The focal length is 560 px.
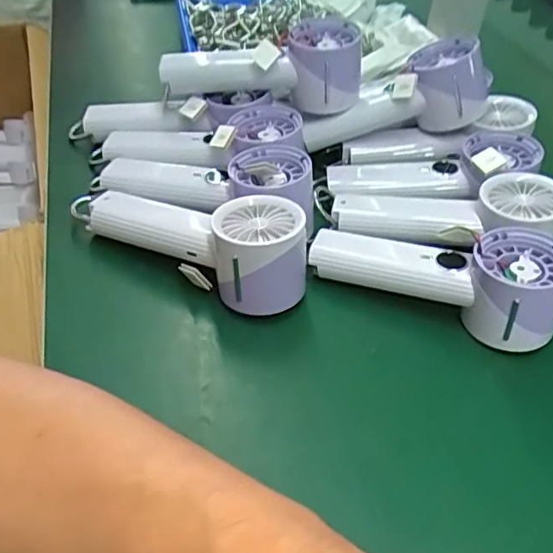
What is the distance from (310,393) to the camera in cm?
34.3

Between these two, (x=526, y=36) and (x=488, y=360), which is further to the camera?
(x=526, y=36)

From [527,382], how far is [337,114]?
0.904 ft

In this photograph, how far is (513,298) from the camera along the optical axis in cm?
35.1

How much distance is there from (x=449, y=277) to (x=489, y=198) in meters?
0.081

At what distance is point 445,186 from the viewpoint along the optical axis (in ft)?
1.529

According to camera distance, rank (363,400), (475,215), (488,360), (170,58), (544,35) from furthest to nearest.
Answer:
1. (544,35)
2. (170,58)
3. (475,215)
4. (488,360)
5. (363,400)

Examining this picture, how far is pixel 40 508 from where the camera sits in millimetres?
227

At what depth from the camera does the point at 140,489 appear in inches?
8.87

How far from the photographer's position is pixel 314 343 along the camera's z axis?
1.203ft

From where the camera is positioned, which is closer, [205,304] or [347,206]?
[205,304]

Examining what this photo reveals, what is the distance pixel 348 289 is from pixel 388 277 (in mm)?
35

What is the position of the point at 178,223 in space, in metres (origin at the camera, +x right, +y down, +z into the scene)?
(-0.073, -0.039, 0.417)

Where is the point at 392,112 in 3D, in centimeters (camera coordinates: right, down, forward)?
(10.3, -14.6, 49.9)

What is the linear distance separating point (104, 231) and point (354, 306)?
0.647 feet

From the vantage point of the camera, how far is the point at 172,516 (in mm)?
215

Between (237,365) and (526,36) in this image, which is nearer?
(237,365)

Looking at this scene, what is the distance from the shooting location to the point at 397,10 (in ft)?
2.264

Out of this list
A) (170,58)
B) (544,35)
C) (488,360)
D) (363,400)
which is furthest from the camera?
(544,35)

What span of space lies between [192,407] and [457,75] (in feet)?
1.125

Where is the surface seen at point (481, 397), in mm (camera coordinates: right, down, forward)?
(131, 77, 357)

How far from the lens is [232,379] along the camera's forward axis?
1.174ft

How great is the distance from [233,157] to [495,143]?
0.223 metres
